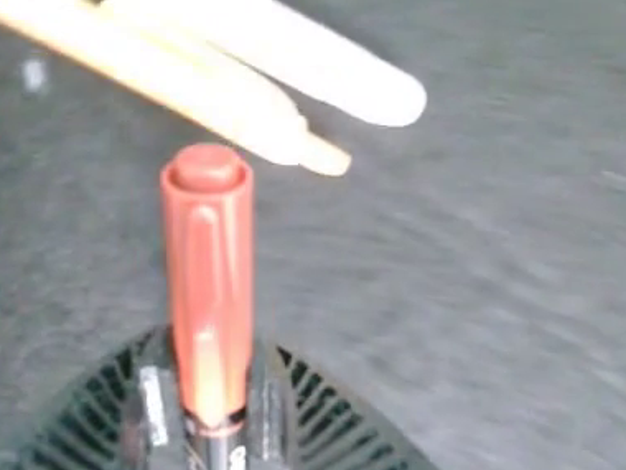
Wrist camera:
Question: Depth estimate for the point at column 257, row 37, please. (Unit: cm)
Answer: 17.8

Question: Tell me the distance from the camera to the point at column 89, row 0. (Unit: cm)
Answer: 17.0

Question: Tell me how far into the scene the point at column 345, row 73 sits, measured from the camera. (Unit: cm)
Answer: 18.6

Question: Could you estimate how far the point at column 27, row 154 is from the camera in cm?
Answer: 17.9

